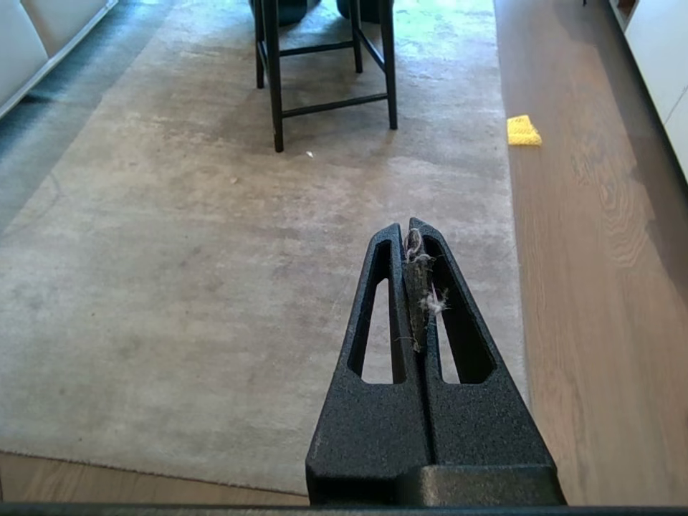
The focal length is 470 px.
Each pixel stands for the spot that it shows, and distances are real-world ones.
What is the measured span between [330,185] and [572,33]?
4.656ft

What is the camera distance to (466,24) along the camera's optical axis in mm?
2042

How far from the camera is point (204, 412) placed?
1.03 m

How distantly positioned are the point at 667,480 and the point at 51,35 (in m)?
2.17

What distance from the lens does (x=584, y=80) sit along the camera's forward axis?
178.3cm

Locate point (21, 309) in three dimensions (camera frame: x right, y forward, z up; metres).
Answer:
(-0.804, 1.191, -0.131)

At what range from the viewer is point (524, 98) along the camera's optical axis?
171.3 centimetres

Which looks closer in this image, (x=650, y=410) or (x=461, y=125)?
(x=650, y=410)

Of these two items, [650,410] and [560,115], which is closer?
[650,410]

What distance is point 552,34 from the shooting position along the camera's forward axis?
199.9cm

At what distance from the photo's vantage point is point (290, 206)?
1.39 metres

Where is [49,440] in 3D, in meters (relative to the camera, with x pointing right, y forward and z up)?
(-0.622, 1.000, -0.387)

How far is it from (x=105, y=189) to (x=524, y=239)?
4.109 ft

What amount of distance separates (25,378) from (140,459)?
356mm

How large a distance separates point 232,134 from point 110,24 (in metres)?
0.98

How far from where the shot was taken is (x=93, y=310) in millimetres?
1187

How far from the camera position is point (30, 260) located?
50.69 inches

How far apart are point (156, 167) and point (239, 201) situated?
320 mm

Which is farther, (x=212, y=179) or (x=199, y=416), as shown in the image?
(x=212, y=179)

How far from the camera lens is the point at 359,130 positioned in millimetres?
1600

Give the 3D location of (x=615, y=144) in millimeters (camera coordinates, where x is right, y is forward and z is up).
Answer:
(927, 1546, 388)
